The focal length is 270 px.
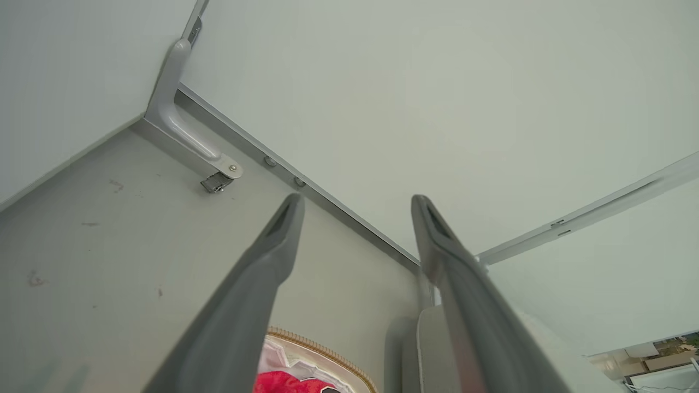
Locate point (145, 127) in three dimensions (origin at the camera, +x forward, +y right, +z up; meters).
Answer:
(0.551, -0.437, 0.128)

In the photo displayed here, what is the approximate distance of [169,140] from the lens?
1.879 ft

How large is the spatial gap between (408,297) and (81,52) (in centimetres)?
91.6

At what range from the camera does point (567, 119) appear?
1.754ft

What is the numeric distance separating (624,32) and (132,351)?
36.40 inches

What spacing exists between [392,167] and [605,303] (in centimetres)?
99.4

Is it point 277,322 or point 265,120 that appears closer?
point 277,322

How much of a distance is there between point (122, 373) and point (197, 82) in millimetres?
538

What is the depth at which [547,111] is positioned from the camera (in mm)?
530

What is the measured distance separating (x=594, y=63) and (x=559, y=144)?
0.576 ft

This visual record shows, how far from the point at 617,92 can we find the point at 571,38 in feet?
0.514

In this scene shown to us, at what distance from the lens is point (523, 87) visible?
1.662 feet

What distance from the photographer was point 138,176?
1.618 feet

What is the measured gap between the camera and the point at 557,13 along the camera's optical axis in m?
0.421

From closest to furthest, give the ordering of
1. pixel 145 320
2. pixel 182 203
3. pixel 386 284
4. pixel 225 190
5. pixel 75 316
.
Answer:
pixel 75 316 → pixel 145 320 → pixel 182 203 → pixel 225 190 → pixel 386 284

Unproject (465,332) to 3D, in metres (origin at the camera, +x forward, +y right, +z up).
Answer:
(0.059, 0.026, -0.033)

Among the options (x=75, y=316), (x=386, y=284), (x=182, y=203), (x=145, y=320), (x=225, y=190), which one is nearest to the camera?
(x=75, y=316)

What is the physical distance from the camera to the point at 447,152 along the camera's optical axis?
617 mm

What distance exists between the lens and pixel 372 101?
1.833ft

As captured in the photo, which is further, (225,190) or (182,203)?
(225,190)

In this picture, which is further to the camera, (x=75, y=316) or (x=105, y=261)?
(x=105, y=261)

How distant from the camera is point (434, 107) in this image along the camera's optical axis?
55.4cm

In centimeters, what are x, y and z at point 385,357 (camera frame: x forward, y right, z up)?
(67.0, 9.0, -43.6)
